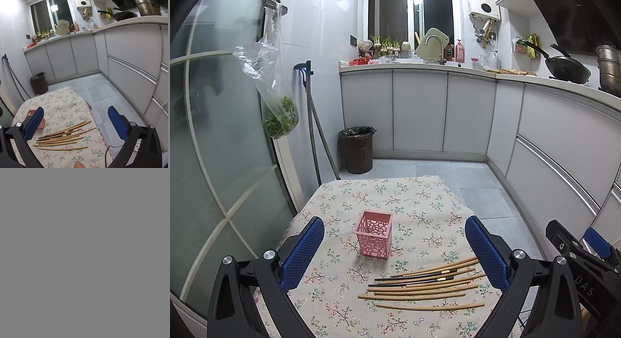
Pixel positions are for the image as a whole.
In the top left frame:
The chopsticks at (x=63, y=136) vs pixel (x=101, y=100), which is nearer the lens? The nearer one is the chopsticks at (x=63, y=136).
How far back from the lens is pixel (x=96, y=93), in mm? The camera is 1008 millimetres from pixel (x=96, y=93).
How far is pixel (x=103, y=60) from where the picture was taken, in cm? About 114.7 centimetres.
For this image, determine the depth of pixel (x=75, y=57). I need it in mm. It's 1266 millimetres away.
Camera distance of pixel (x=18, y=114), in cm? 45.9 centimetres from the camera.
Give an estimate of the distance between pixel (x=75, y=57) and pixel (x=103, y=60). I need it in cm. Roughly 45.0 centimetres.
